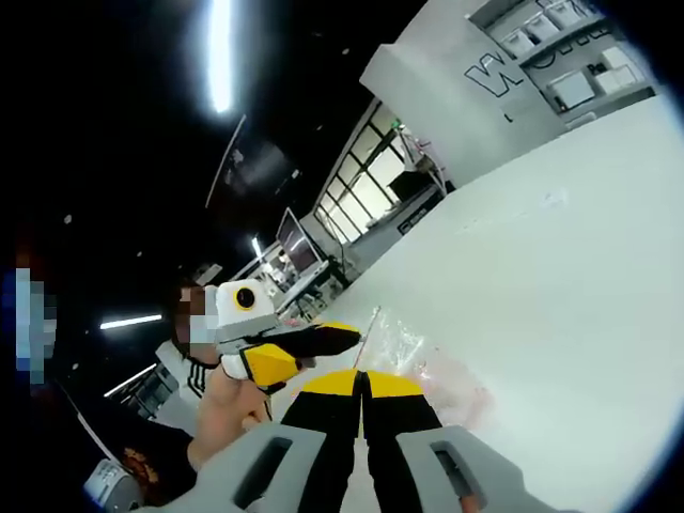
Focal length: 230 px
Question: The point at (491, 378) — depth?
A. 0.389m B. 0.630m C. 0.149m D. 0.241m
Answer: C

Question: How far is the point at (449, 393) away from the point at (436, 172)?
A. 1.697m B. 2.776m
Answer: B

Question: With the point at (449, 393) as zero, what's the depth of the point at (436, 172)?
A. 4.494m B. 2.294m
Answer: B

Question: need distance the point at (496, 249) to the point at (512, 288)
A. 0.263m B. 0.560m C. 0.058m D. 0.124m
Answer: D

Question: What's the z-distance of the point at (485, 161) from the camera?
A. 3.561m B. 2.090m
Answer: B

